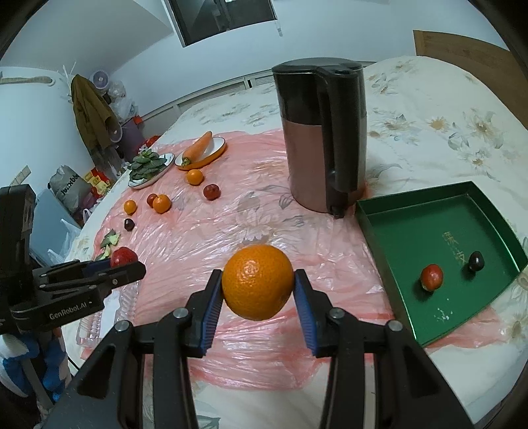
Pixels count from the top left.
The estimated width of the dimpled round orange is 39 mm.
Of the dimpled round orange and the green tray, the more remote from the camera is the green tray.
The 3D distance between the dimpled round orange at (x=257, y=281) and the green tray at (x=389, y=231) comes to 249 mm.
